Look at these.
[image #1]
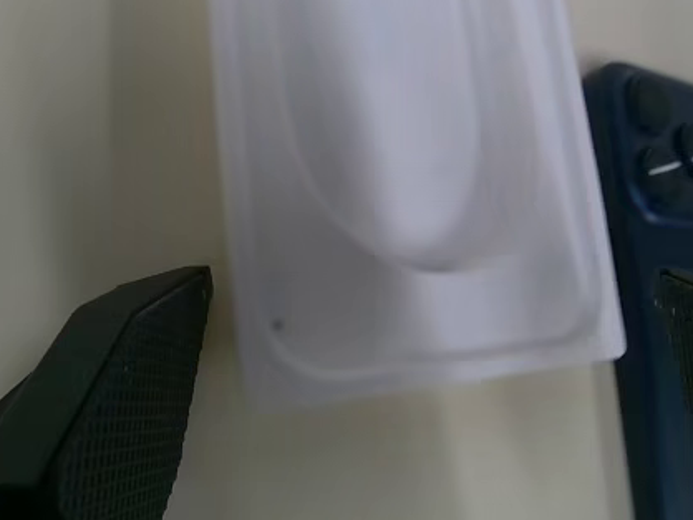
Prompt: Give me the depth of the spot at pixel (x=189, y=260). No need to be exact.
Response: I'd say 4 inches.

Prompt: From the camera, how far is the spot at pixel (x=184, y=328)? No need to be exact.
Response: Roughly 3 inches.

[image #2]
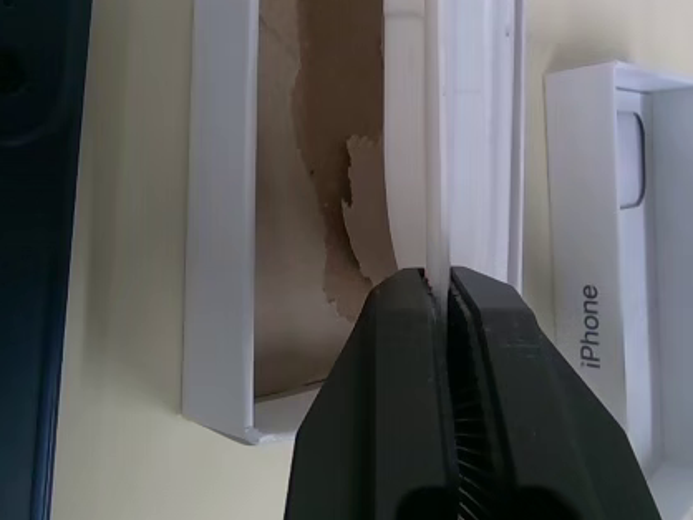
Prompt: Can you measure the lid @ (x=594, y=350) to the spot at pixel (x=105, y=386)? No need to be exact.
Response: Roughly 7 inches in a straight line.

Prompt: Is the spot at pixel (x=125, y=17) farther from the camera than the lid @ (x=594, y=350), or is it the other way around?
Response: Probably the lid @ (x=594, y=350).

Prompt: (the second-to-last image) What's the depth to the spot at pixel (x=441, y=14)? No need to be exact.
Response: 6 inches or so.

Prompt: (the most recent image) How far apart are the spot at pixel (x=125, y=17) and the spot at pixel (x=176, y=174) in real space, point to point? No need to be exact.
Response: About 1 inch apart.

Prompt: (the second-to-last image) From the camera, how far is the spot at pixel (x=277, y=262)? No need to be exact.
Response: Around 4 inches.

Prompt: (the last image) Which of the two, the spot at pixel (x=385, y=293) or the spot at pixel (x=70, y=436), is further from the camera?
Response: Farther: the spot at pixel (x=70, y=436)

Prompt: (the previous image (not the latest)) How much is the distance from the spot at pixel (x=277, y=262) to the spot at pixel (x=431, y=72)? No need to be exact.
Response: Approximately 2 inches.

